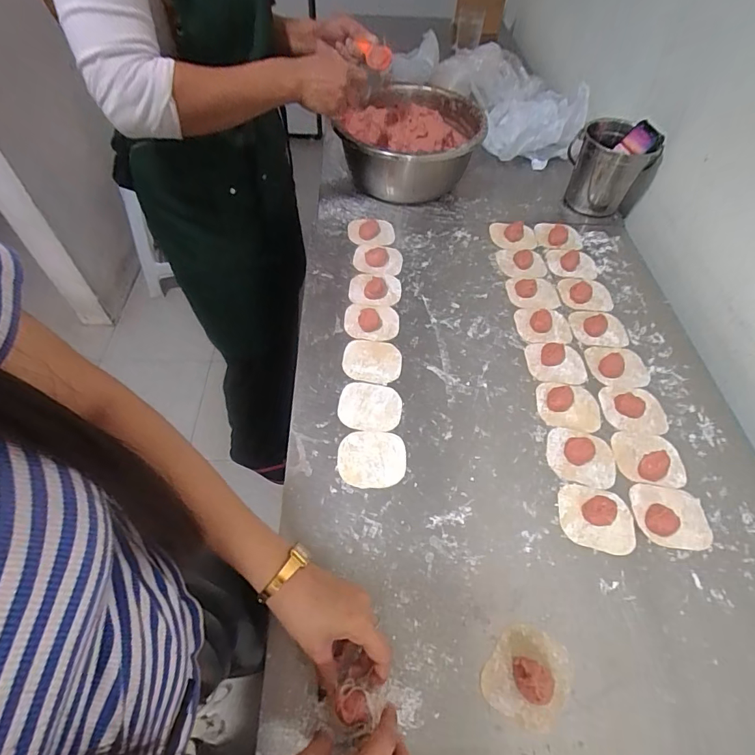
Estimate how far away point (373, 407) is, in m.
0.585
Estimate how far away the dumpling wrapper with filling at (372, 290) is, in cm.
71.8
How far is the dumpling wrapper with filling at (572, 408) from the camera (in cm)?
59.4
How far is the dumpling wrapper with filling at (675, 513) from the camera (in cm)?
50.5
